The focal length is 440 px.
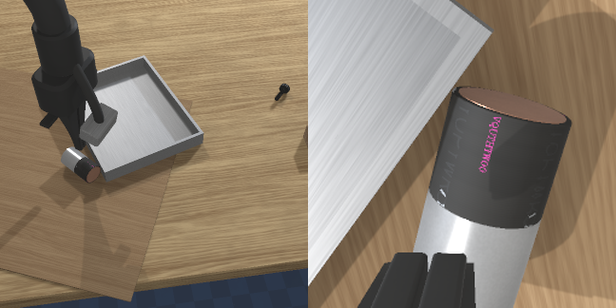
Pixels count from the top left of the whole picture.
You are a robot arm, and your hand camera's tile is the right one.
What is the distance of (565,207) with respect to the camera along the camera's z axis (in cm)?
14.0

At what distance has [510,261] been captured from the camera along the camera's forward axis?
11.4 centimetres

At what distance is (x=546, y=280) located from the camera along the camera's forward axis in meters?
0.15

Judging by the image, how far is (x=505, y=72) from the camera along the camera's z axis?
0.424ft

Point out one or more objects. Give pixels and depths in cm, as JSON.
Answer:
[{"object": "battery", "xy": [492, 191], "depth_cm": 10.6}]
